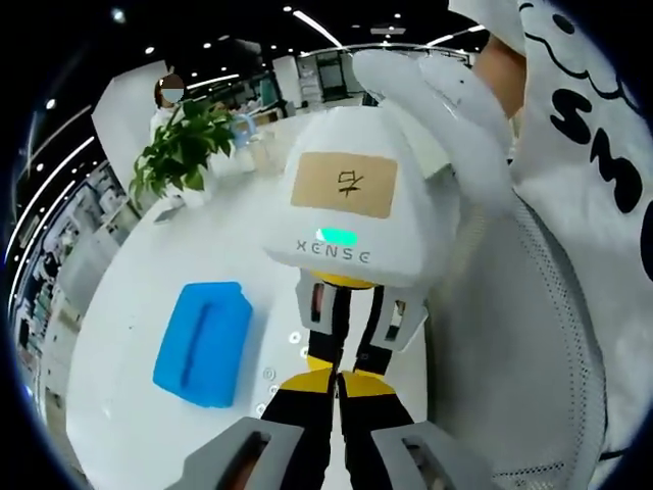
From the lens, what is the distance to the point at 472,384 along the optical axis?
0.183 m

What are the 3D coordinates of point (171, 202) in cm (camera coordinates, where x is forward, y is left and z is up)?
(64.5, 66.5, 24.5)

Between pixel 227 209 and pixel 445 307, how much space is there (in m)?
0.554

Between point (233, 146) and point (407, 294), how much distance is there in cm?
73.3

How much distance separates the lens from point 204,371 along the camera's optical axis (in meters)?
0.239

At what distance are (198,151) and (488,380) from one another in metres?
0.767

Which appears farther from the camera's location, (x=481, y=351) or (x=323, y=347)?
(x=481, y=351)

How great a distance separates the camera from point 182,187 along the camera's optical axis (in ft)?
1.545

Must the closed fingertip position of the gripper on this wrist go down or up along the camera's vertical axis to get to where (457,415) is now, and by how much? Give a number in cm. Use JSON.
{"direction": "down", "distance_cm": 11.0}

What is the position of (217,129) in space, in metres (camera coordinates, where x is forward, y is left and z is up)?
(0.459, 0.348, 0.389)

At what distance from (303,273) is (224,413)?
237mm

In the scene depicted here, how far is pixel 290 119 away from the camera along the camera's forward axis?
1222 millimetres

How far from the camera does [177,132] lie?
14.70 inches

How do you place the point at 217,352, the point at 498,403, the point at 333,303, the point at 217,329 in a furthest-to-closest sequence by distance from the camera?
the point at 217,329
the point at 217,352
the point at 498,403
the point at 333,303

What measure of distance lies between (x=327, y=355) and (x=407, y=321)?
0.060 m

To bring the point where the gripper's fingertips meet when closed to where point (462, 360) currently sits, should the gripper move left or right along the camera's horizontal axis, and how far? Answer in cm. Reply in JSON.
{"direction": "right", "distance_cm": 14.3}

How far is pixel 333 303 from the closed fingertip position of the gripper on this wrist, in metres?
0.037

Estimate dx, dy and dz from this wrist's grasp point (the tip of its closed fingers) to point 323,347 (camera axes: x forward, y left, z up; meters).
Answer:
(0.023, 0.013, 0.002)

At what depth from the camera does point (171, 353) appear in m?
0.227

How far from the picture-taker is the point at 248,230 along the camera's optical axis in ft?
1.413

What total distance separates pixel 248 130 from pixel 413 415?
2.587ft

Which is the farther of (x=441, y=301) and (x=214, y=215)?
(x=214, y=215)

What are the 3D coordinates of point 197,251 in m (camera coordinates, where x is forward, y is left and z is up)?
(0.422, 0.327, 0.029)

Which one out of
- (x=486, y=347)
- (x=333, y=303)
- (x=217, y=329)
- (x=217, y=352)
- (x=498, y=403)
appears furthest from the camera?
(x=217, y=329)

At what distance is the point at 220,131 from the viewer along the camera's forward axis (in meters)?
0.475

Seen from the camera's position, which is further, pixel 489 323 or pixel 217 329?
pixel 217 329

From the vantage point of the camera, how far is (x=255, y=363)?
9.64 inches
